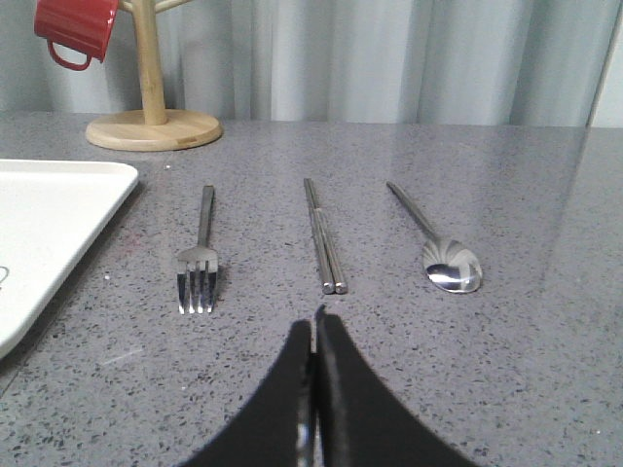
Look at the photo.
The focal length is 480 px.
farther object (the spoon at (443, 253) | the surface at (500, 372))	the spoon at (443, 253)
deeper object, the surface at (440, 317) vs the surface at (84, 220)	the surface at (84, 220)
the fork at (197, 264) z distance from camera	28.9 centimetres
